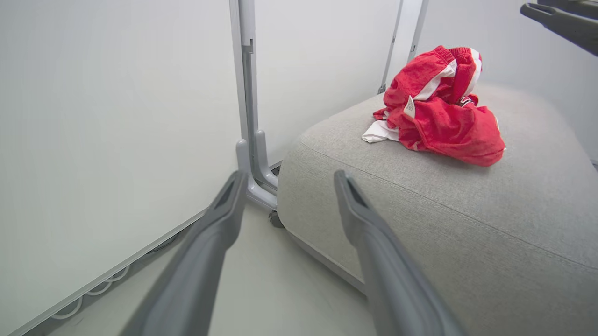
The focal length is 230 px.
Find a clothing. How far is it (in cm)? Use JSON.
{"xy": [437, 118], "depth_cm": 34.5}
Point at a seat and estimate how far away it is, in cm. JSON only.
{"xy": [493, 224], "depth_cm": 28.4}
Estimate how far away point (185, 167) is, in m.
0.558
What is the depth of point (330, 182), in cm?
41.5
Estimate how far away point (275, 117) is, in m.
0.772
